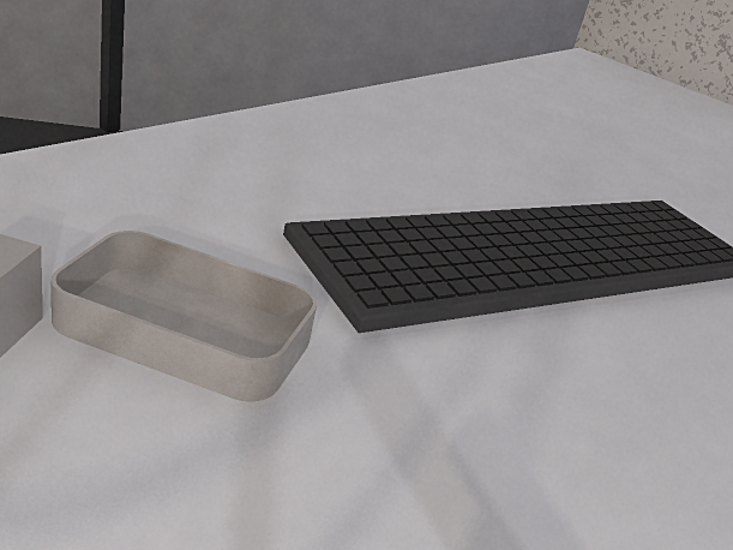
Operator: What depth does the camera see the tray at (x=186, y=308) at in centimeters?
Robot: ~49.7 cm
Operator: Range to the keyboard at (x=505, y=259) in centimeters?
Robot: ~61.7 cm
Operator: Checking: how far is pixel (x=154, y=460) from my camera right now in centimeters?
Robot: ~38.8 cm
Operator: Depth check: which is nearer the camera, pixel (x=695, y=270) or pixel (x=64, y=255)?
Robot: pixel (x=64, y=255)
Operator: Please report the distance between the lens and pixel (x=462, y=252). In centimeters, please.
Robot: ~61.0 cm
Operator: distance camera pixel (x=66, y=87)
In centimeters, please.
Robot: ~261.8 cm
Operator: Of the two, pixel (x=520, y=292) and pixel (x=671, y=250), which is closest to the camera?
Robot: pixel (x=520, y=292)
